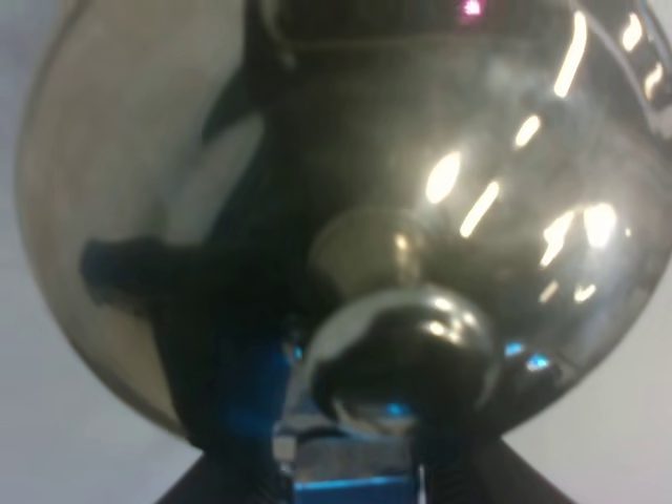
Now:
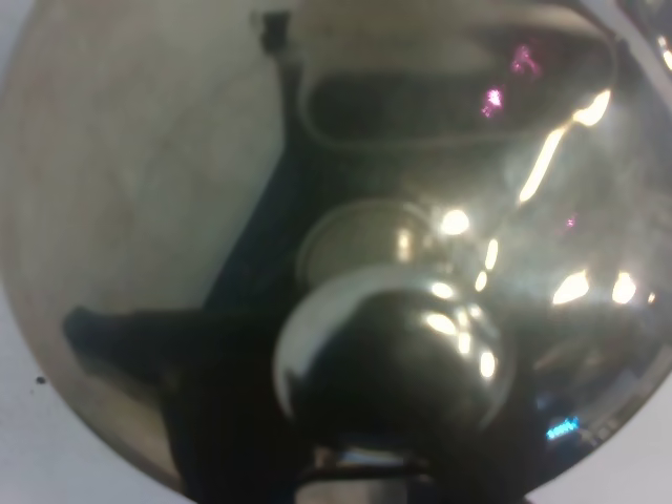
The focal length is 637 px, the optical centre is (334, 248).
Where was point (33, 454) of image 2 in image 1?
out of view
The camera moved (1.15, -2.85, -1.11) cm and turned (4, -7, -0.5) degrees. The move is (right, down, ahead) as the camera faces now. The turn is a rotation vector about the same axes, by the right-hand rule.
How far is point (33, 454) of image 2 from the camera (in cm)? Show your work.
In image 1: out of view, so can't triangulate
Estimated depth ≈ 19.7 cm
